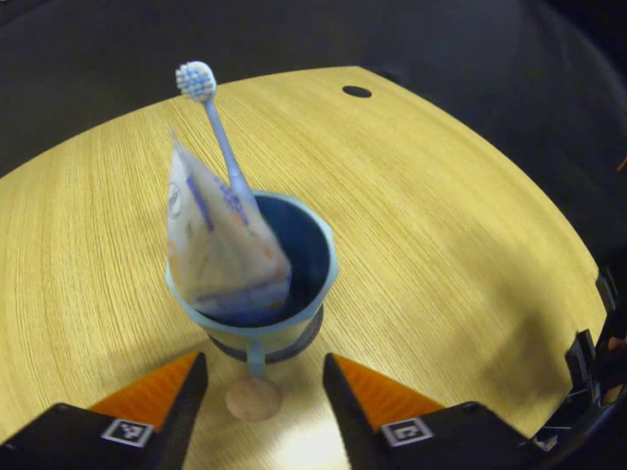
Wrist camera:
Does the wooden worktop near column 448, row 247 fall at a range of less than 10 cm from the camera? Return JSON.
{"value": false}
How far away from the viewer does pixel column 399, row 337 sit in cm? Return JSON.
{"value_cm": 21.6}
Please determine whether pixel column 432, row 407 is closer to the camera than pixel column 424, row 304. Return JSON.
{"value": true}
